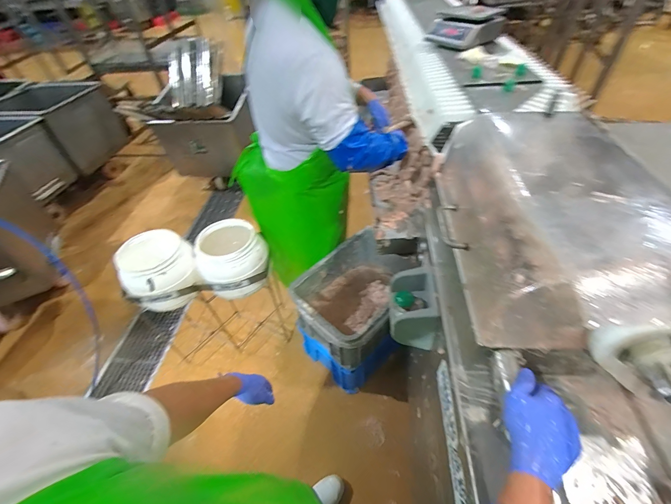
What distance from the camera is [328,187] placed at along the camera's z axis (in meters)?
1.172

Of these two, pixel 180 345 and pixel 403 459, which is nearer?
pixel 403 459

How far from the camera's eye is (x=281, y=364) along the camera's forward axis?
1615mm

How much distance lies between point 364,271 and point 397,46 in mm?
1345

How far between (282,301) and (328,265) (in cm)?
62.5

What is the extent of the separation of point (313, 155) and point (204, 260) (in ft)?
1.860

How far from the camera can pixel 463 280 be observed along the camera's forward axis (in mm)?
609

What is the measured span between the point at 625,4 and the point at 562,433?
2517 millimetres

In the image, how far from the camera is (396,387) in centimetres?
150.9

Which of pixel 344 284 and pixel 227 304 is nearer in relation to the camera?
pixel 344 284

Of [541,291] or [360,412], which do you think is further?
[360,412]

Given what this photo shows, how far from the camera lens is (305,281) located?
1312mm

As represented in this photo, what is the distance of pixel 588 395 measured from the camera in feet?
1.788

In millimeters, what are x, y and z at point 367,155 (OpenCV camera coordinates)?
(100, -300, 968)

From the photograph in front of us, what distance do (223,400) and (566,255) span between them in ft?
1.951

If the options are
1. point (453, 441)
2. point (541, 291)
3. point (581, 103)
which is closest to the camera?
point (541, 291)

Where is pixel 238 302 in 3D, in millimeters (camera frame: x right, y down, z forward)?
(-570, 297, 1818)

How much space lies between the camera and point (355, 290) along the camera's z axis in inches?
57.37

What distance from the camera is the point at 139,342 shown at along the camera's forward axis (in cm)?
177.9

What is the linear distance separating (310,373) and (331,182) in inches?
37.91

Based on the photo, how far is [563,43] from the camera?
201.0 cm

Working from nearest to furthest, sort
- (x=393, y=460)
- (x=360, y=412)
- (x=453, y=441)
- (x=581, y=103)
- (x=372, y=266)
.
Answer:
(x=453, y=441)
(x=581, y=103)
(x=393, y=460)
(x=360, y=412)
(x=372, y=266)

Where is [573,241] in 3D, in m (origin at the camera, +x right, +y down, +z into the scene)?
(0.317, -0.014, 0.412)
